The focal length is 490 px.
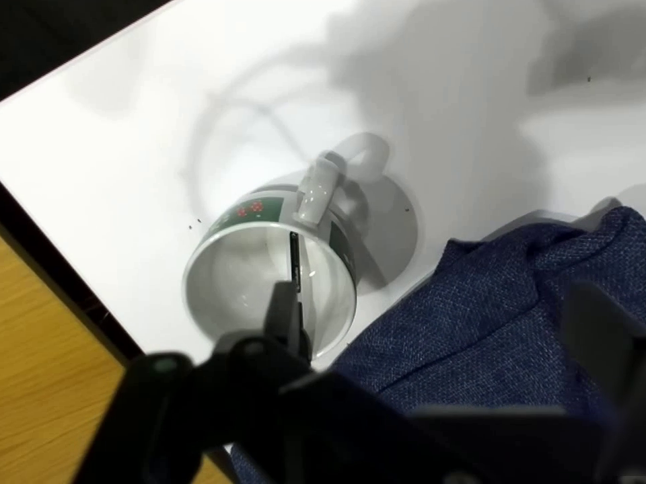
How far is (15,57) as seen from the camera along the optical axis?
1.186 meters

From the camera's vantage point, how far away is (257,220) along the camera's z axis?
314 mm

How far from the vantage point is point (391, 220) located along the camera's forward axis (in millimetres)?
409

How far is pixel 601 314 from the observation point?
13.6cm

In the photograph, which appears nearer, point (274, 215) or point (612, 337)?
point (612, 337)

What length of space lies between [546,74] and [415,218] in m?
0.143

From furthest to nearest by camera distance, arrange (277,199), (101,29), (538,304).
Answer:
(101,29) → (538,304) → (277,199)

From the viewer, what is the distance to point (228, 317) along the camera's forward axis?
406 millimetres

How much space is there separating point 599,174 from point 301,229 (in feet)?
0.807

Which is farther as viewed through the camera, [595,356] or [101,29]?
[101,29]

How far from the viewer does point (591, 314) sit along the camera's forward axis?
5.52 inches

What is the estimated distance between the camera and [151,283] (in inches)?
17.61

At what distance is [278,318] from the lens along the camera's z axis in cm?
13.1

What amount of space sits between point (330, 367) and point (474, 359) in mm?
136

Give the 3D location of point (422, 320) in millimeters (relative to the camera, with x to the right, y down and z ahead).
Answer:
(85, 67, 419)

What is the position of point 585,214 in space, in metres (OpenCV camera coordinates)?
(0.216, -0.023, 0.401)

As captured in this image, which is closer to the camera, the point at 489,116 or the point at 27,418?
the point at 489,116

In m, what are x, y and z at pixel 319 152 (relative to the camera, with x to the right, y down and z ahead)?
(-0.003, -0.070, 0.384)

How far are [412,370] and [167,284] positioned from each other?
0.231 meters

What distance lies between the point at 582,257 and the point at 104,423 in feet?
1.230

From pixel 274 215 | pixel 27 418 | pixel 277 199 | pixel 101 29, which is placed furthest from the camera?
pixel 101 29

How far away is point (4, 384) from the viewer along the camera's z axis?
19.50 inches

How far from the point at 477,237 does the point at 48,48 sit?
117.3 centimetres
